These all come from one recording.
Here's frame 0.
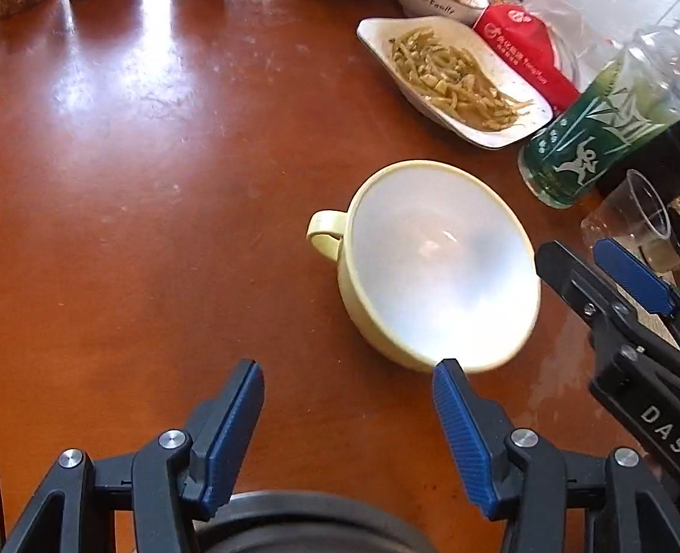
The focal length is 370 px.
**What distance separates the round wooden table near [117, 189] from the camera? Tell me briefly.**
Its depth is about 0.184 meters.

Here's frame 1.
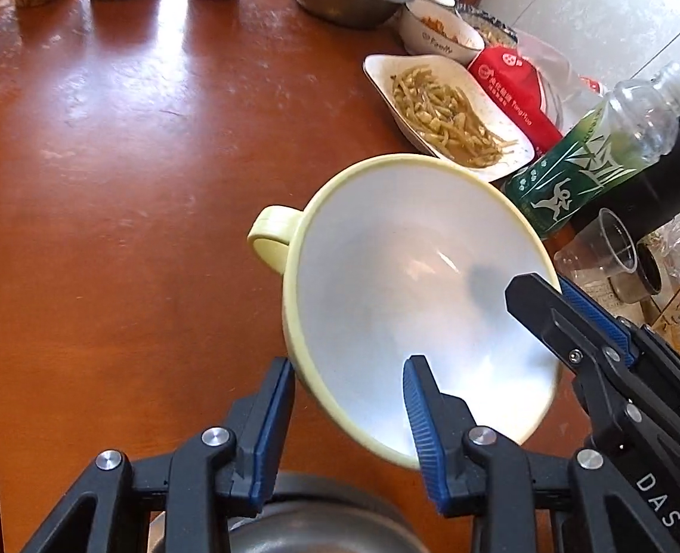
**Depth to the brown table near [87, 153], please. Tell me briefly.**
About 0.200 meters.

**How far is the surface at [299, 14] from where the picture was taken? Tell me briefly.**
Approximately 0.354 meters.

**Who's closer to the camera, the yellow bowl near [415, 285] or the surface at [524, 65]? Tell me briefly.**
Going with the yellow bowl near [415, 285].

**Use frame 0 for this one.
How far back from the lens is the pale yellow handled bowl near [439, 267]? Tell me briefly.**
Roughly 0.211 meters from the viewpoint.

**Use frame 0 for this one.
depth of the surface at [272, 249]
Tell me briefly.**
0.198 meters or so.

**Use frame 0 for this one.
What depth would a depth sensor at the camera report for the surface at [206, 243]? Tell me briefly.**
It's roughly 0.189 meters from the lens.

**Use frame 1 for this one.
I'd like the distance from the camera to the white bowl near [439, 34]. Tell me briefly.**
Somewhere near 0.333 meters.

